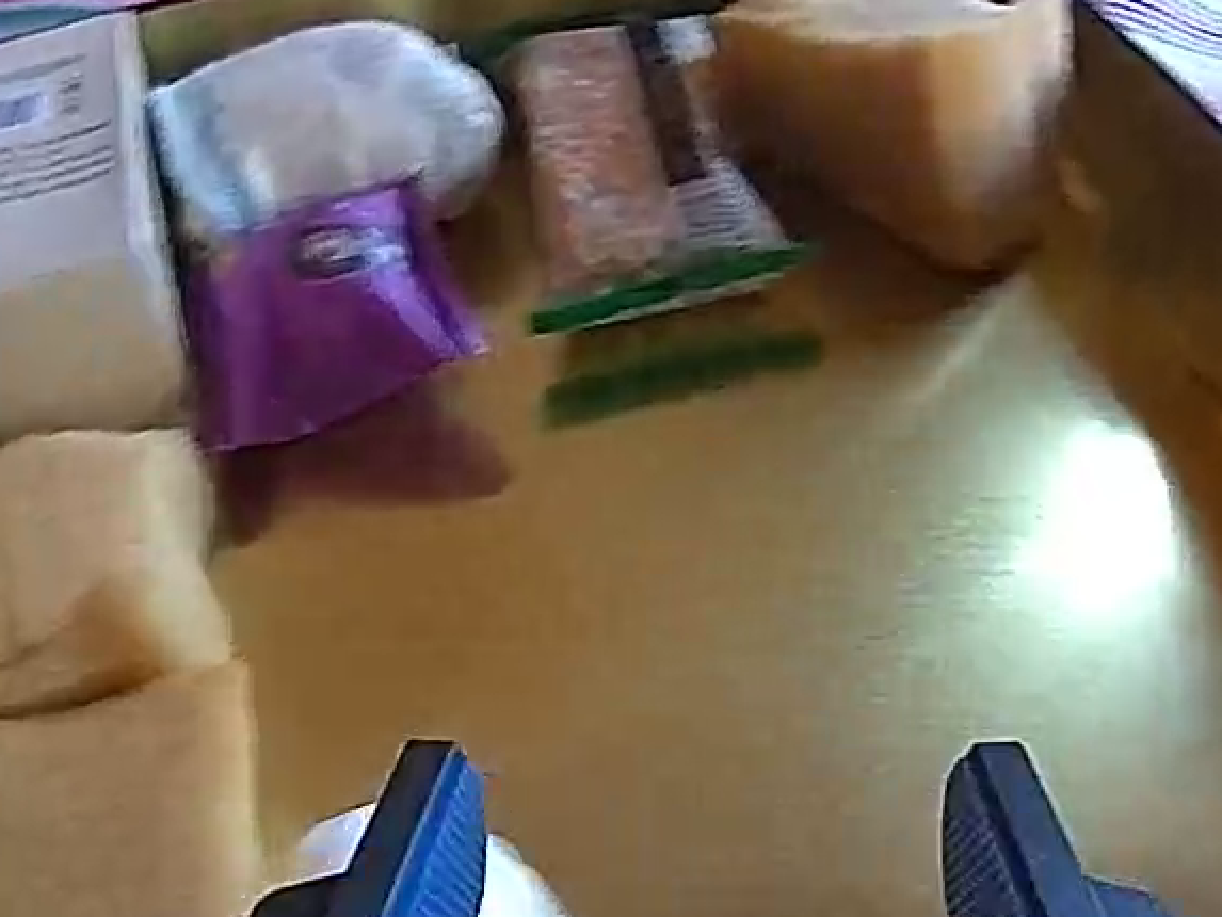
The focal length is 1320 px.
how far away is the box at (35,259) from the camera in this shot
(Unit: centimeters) 21.9
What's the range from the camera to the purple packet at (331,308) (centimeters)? 24.8
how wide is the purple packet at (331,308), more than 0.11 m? no
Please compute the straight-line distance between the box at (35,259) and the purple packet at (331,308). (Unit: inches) 2.3
